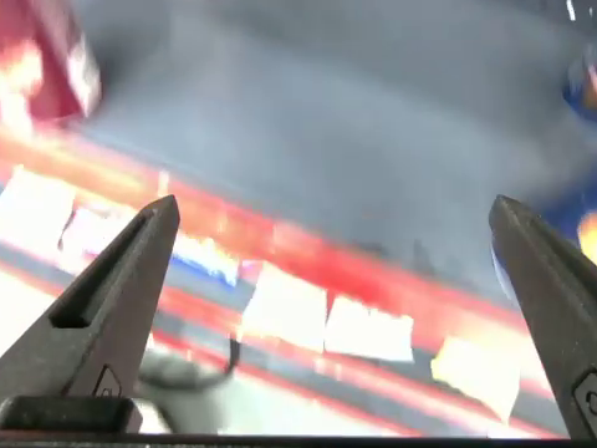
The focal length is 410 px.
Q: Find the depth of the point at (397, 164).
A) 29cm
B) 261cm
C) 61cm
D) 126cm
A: A) 29cm
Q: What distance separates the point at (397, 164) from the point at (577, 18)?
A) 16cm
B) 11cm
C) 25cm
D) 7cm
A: C) 25cm
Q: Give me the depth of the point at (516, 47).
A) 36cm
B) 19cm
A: A) 36cm
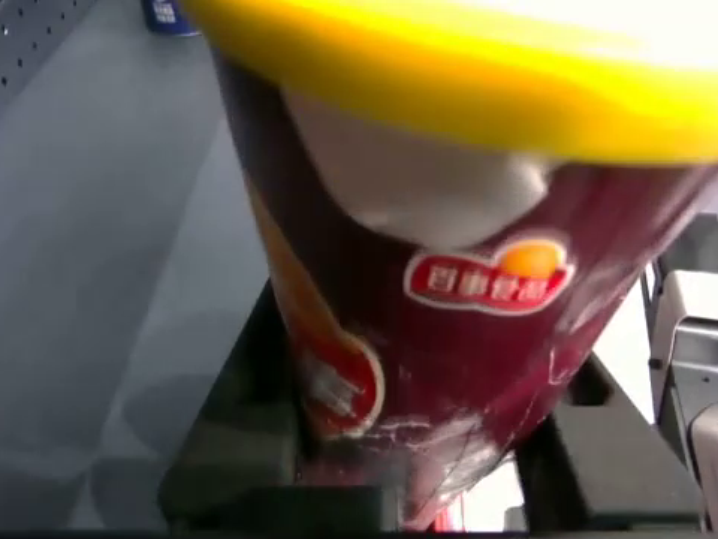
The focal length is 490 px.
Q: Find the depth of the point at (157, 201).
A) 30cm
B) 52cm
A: A) 30cm
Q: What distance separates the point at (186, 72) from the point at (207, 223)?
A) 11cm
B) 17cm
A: B) 17cm
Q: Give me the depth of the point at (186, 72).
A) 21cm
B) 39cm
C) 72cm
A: B) 39cm
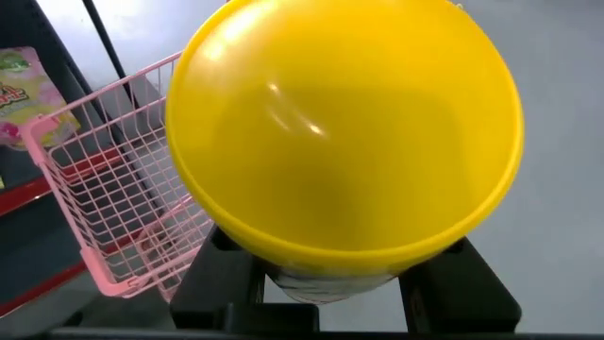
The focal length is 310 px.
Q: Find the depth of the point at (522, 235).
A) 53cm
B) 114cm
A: B) 114cm
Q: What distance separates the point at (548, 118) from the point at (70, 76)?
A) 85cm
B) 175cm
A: B) 175cm
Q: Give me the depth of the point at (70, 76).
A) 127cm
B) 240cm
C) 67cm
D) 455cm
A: C) 67cm
